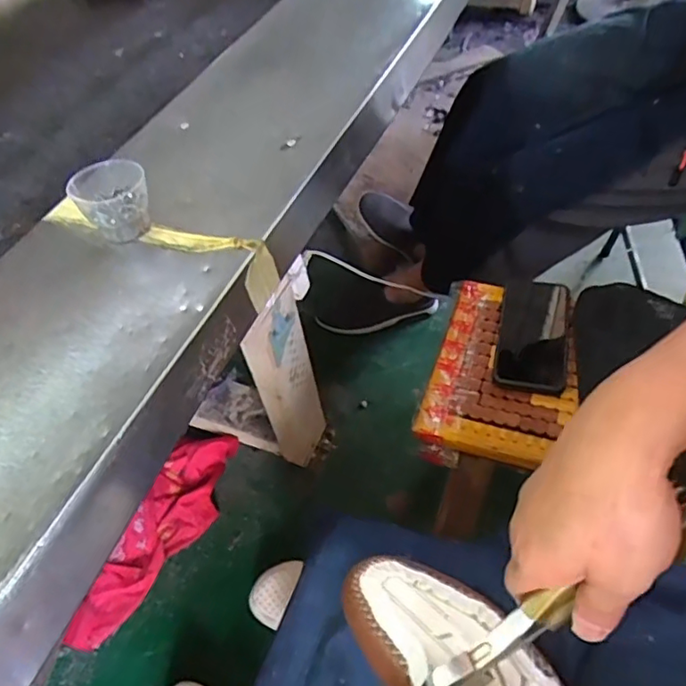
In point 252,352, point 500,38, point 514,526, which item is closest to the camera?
point 514,526

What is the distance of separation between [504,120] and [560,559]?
0.836 m

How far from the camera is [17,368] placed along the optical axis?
42.7cm

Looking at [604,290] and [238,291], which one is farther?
[604,290]

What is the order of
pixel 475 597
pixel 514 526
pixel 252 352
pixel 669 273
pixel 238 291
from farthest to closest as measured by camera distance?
1. pixel 669 273
2. pixel 252 352
3. pixel 238 291
4. pixel 475 597
5. pixel 514 526

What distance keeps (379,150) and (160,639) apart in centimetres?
130.5

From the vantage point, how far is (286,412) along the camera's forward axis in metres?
0.954

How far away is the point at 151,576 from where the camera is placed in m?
1.027

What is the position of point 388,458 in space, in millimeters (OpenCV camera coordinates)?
(91, 229, 1144)

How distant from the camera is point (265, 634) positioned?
3.137ft

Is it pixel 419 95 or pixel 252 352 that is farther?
pixel 419 95

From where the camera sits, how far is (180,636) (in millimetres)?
974

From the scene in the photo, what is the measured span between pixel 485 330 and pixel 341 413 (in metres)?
0.543

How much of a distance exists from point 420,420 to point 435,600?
26.7 centimetres

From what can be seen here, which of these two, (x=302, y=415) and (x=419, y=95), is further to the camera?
(x=419, y=95)

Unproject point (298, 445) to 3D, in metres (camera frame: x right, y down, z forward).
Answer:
(-0.081, 0.185, 1.038)

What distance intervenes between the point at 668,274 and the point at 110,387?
1.230m

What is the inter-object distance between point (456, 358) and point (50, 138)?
569 mm

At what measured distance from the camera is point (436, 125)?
175.8cm

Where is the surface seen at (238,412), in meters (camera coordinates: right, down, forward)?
(-0.205, 0.137, 1.129)

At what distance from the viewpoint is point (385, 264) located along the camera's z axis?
4.650ft

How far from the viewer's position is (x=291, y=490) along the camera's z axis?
1.095 meters

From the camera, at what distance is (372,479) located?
3.655 feet
